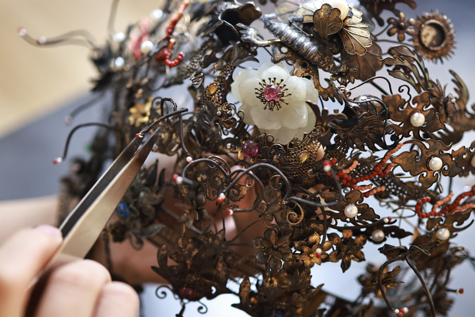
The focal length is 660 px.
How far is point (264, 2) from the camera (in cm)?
32.7
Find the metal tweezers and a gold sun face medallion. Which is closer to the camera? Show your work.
Metal tweezers: pixel (101, 201), depth: about 27.0 cm
Gold sun face medallion: pixel (433, 36), depth: about 30.3 cm
Depths: 27.0 < 30.3
Closer: metal tweezers
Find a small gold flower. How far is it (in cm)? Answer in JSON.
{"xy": [400, 27], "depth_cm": 30.1}
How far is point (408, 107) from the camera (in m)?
0.268
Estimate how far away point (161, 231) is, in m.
0.324
